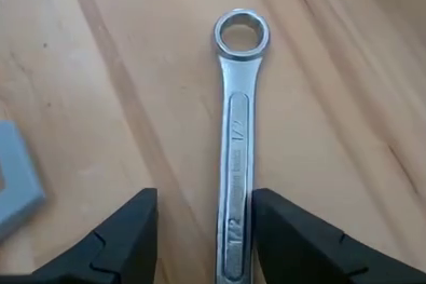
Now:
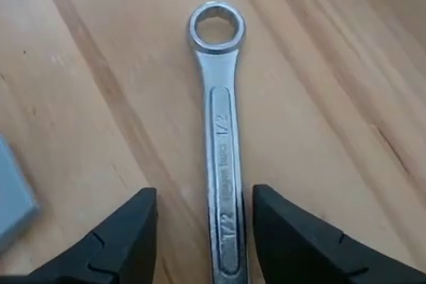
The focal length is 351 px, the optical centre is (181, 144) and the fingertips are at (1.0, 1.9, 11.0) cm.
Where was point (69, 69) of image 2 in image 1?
[86, 66]
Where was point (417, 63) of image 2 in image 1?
out of view
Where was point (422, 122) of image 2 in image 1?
out of view
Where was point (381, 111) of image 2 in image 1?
[394, 129]
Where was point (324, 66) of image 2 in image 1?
[338, 79]
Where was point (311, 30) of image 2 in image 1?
[328, 43]
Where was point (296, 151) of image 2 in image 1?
[306, 162]
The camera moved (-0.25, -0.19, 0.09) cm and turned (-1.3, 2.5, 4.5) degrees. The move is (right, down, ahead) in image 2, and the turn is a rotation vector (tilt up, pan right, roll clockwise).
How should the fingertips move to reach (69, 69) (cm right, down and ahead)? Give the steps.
In image 1: (86, 66)
Lens distortion: small
Without the rotation = (86, 66) rotated by (1.3, -2.5, -4.5) degrees = (63, 65)
Shift in x = 63 - 69 = -6 px, too small to triangulate
Depth ≈ 12.2 cm
Right of the camera = (x - centre x) × depth / focal length = (69 - 181) × 12.2 / 351 = -3.9 cm
Down from the camera = (y - centre y) × depth / focal length = (69 - 144) × 12.2 / 351 = -2.6 cm
Offset = (right, down, depth) - fingertips = (-3.9, -2.6, 12.2) - (1.0, 1.9, 11.0) = (-4.9, -4.5, 1.2) cm
Between the fingers? no
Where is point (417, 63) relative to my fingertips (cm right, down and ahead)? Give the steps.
In image 1: out of view, so can't triangulate
Depth ≈ 11.6 cm
Right of the camera = (x - centre x) × depth / focal length = (417 - 181) × 11.6 / 351 = 7.8 cm
Down from the camera = (y - centre y) × depth / focal length = (63 - 144) × 11.6 / 351 = -2.7 cm
Offset = (right, down, depth) - fingertips = (7.8, -2.7, 11.6) - (1.0, 1.9, 11.0) = (6.8, -4.6, 0.6) cm
Between the fingers? no
